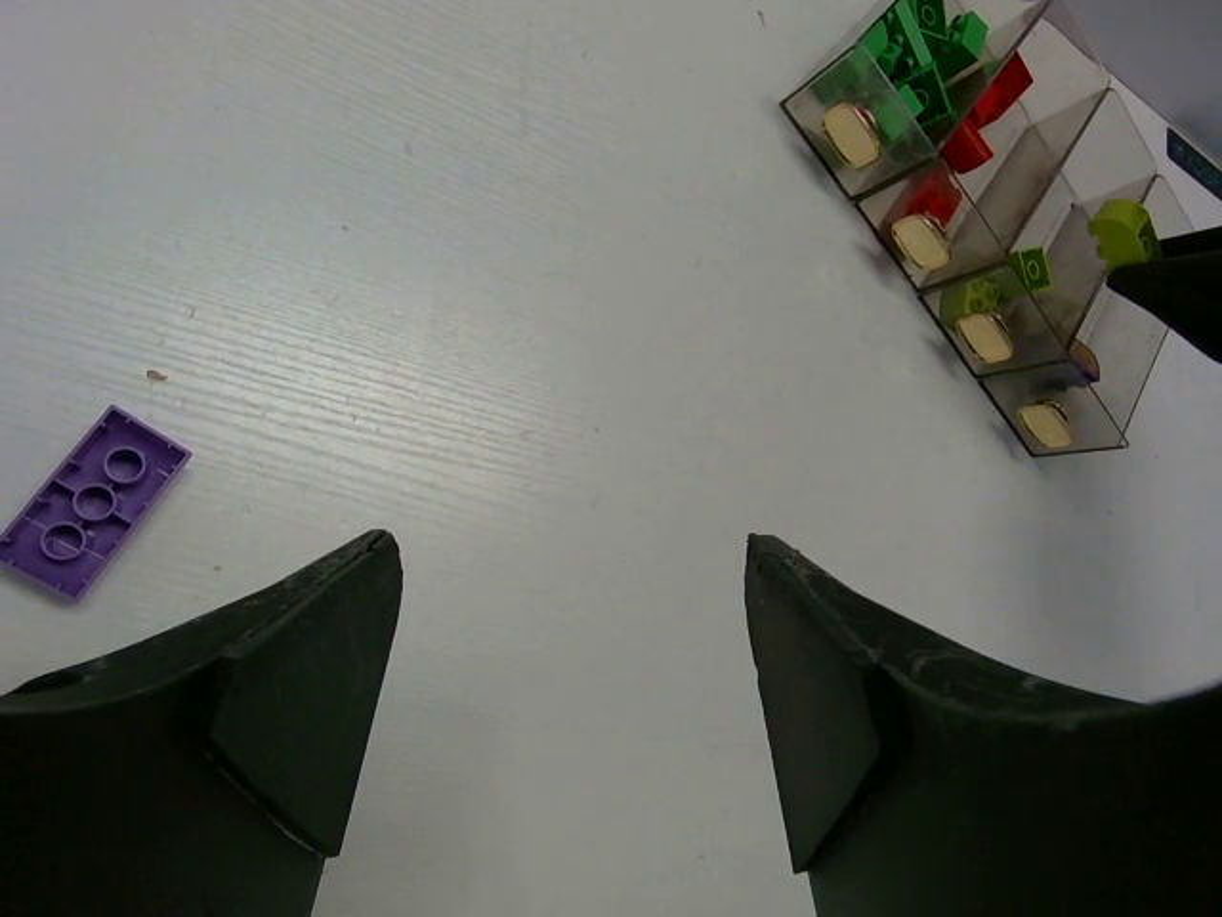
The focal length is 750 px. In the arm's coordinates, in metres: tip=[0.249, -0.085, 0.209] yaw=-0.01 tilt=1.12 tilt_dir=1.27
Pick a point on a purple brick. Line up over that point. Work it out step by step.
Purple brick: at (86, 511)
Where the gripper would land: (355, 567)
Error right in the picture ≈ -0.097 m
Error up in the picture ≈ 0.018 m
Picture right, in the arm's axes = (cos(yaw), sin(yaw)) = (cos(-0.01), sin(-0.01)) = (1.000, -0.010)
Picture up, in the arm's axes = (-sin(yaw), cos(yaw)) = (0.010, 1.000)
Move = error right × picture right + error up × picture up = -0.097 × (1.000, -0.010) + 0.018 × (0.010, 1.000) = (-0.097, 0.019) m
Target = tip + move = (0.249, -0.085) + (-0.097, 0.019) = (0.152, -0.066) m
Length of the move = √((-0.097)² + 0.019²) = 0.099 m
Lined up to begin with (within 0.02 m)? 0.099 ≥ 0.02, so no
